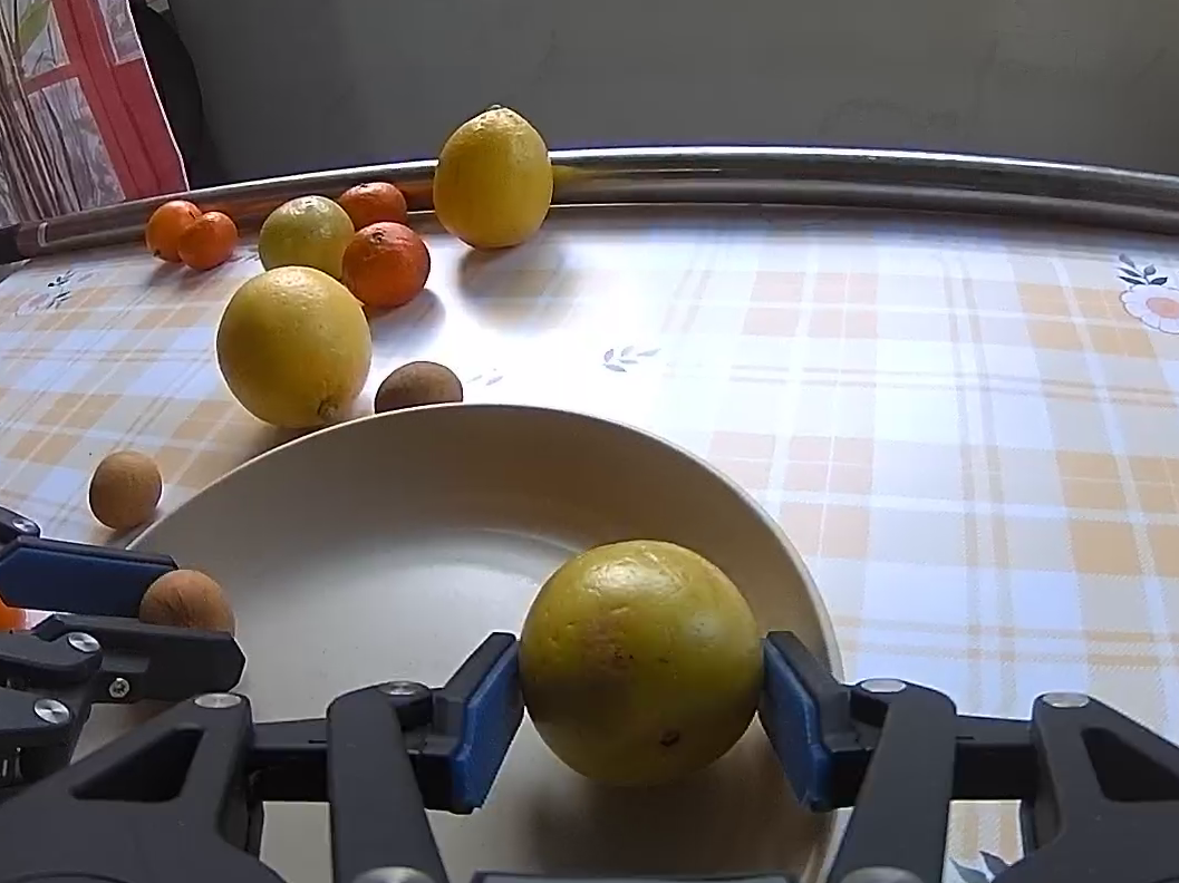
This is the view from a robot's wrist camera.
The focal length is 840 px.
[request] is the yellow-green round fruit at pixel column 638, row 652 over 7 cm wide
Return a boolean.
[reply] false
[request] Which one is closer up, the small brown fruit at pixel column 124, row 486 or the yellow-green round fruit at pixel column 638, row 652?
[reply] yellow-green round fruit
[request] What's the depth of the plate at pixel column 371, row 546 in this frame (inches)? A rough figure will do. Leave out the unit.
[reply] 9
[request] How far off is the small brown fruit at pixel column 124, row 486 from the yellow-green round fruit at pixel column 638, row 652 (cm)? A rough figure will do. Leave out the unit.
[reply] 21
